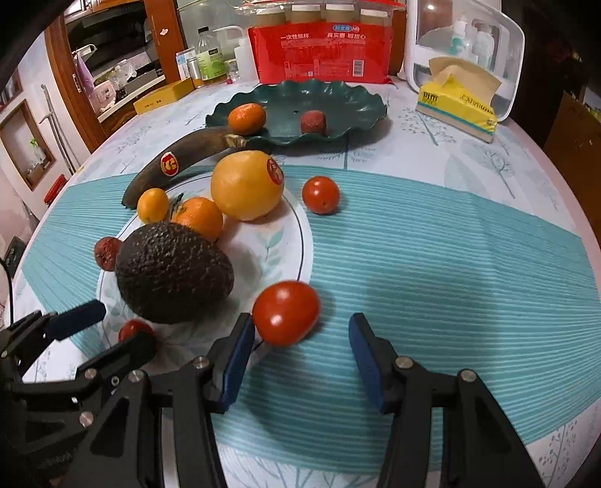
Is pixel (247, 391) farther from the camera than pixel (420, 180), or is it the other way around?
=> pixel (420, 180)
Can you tell if pixel (283, 161) is more than 90 mm away from the camera? (Y/N)
=> Y
Pixel (382, 202) or pixel (145, 328): which one is nearer the camera?
=> pixel (145, 328)
Which is the more distant of pixel (261, 264) and pixel (372, 140)?
=> pixel (372, 140)
Tell me how far it is between pixel (382, 202) and pixel (261, 264). Measure in millimetres. Roughly is fine.
=> 108
Based on this photo, what's the distance between pixel (145, 328) and pixel (372, 140)? Measure in millimetres. Roughly is fine.
=> 278
